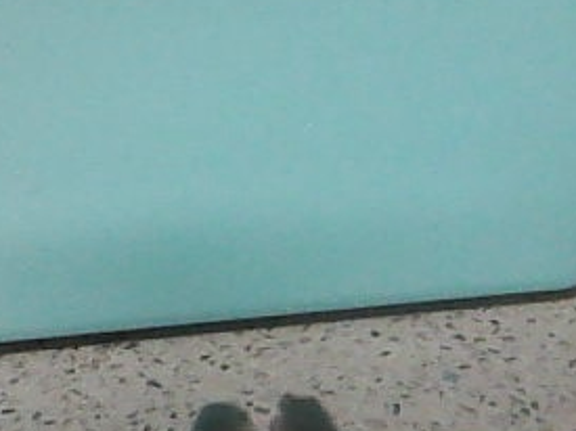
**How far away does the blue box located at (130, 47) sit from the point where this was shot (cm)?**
16.3

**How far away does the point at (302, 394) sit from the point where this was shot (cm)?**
19.4

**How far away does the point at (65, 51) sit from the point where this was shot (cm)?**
16.2

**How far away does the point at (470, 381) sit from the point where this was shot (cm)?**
19.8

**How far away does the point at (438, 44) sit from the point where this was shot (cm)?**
17.2

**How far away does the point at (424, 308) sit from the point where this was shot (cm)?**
21.5

